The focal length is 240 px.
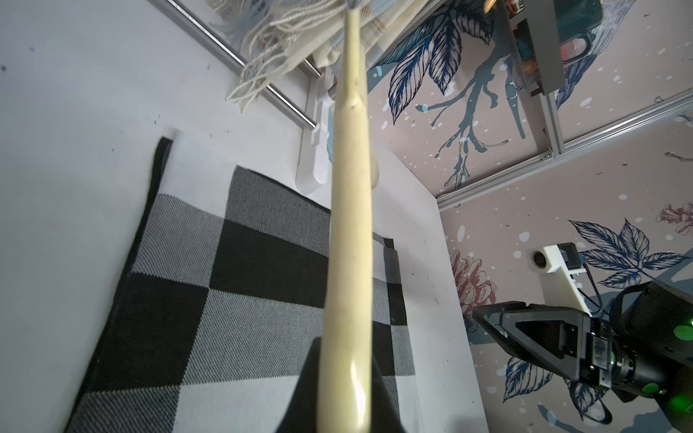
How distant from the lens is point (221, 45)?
1.129 ft

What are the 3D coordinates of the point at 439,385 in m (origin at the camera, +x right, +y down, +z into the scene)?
(0.211, 0.352, 0.523)

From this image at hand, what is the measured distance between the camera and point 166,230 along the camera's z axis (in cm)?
22.9

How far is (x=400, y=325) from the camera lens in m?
0.476

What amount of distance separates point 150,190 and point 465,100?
2.645ft

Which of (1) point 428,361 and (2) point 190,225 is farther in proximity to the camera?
(1) point 428,361

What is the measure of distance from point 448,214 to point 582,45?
659mm

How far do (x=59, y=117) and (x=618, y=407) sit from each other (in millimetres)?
1064

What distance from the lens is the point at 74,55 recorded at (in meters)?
0.230

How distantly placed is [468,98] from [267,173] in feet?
2.205

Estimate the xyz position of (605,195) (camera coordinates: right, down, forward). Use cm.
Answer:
(77.3, -4.3, 71.1)

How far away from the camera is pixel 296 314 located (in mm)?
308

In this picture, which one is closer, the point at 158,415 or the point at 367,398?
the point at 367,398

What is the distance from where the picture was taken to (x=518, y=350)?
10.70 inches

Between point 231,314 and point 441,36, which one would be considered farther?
point 441,36

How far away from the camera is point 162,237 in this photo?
225 millimetres

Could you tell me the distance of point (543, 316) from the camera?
0.859ft

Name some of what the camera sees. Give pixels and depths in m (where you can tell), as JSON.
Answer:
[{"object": "hanger", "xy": [349, 262]}, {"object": "scarf", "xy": [224, 300], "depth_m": 0.249}]
